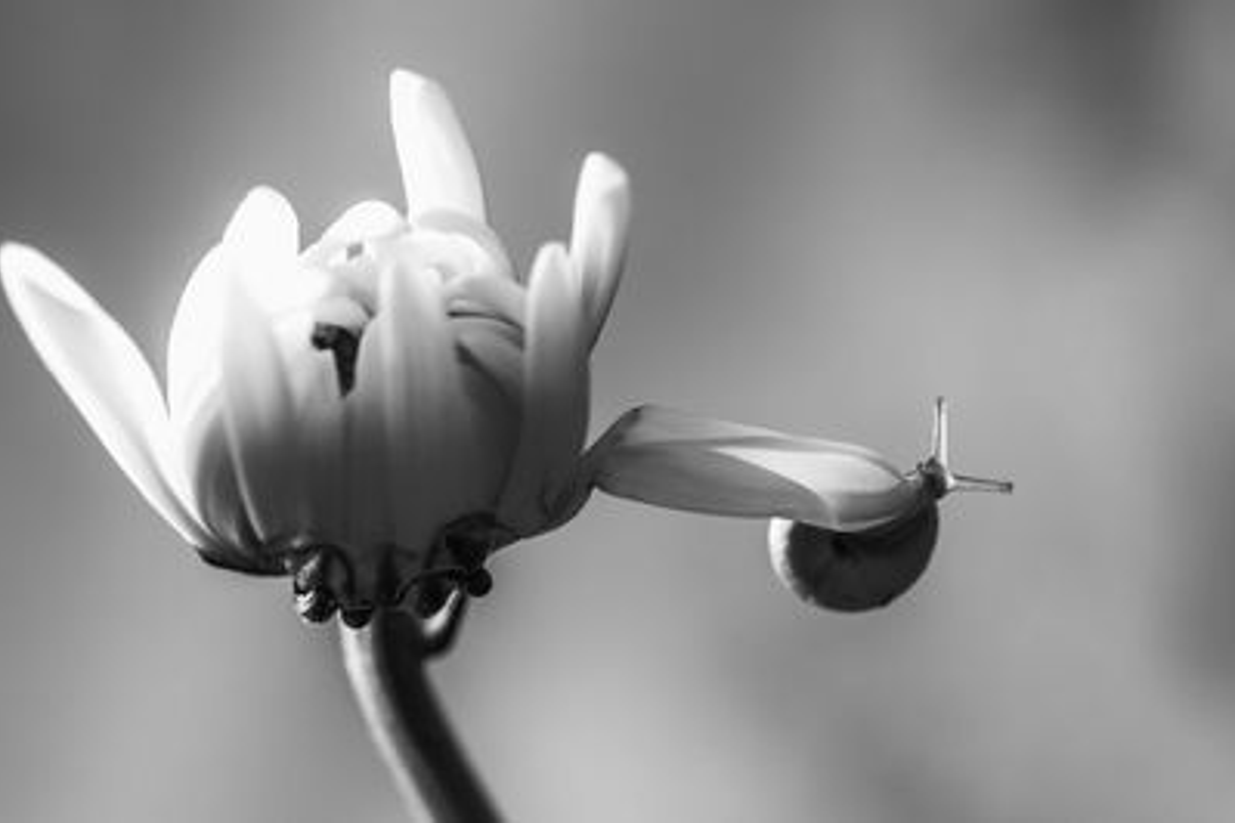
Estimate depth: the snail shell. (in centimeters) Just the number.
20.2
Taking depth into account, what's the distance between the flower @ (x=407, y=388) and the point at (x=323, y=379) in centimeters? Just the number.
0.3
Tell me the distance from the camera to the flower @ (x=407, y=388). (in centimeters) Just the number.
18.8
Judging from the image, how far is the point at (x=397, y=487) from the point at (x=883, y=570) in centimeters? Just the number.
2.2
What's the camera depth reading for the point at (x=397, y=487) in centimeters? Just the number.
18.8
